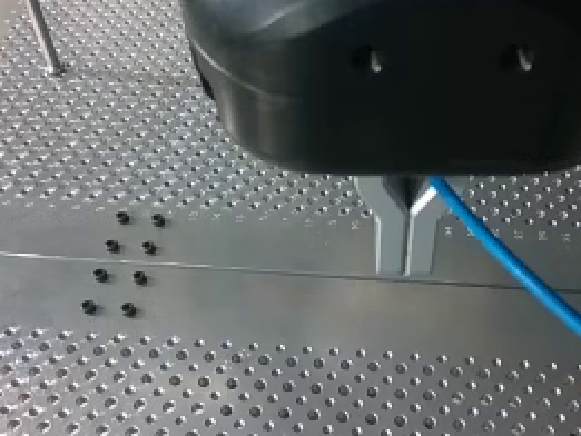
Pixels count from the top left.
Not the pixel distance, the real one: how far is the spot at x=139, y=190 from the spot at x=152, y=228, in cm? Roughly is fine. approx 5cm
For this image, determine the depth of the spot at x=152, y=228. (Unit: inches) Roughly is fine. The camera is 23in from the spot at x=152, y=228.
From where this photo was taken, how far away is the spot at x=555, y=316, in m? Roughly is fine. Around 0.51m.
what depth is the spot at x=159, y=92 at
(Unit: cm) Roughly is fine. About 70cm from the camera.
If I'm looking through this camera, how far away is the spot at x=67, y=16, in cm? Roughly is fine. Around 80cm.
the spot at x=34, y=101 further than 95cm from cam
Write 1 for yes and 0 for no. 0
